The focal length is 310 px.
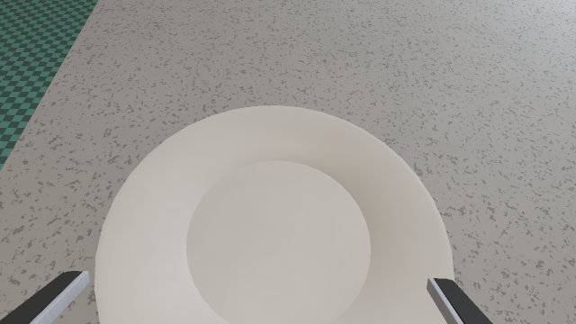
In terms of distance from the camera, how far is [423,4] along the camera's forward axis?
346 millimetres

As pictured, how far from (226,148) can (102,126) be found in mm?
88

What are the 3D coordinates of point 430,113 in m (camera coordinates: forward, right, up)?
(0.240, 0.109, 0.037)

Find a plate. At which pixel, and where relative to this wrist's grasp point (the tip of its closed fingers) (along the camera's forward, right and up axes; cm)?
[271, 228], offset (6.8, 0.1, 0.2)

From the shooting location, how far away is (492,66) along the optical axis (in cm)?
28.6

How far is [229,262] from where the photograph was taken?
15.7cm

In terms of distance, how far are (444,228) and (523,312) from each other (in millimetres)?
55

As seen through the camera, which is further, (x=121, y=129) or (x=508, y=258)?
(x=121, y=129)

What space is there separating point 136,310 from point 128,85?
0.537 ft

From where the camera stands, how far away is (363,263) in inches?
6.38

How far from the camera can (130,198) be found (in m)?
0.162

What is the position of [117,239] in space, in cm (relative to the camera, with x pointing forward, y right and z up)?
(14.9, -8.1, -3.7)

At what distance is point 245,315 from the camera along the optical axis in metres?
0.143

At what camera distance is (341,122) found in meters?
0.205

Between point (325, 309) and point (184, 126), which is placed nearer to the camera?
point (325, 309)

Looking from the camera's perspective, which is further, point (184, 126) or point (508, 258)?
point (184, 126)

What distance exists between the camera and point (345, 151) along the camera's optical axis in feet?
0.645

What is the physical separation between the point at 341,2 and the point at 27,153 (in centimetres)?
30.7
